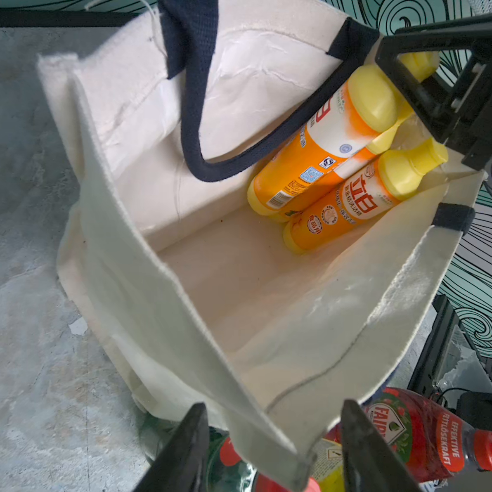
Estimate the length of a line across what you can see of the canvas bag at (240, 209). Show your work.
Real size ≈ 20.9 cm
Endpoints: (49, 105), (425, 310)
Apparent size = √((425 − 49)² + (310 − 105)²) = 428 px
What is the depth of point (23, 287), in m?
0.25
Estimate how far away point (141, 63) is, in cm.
11.7
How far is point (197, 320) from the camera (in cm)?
8.7
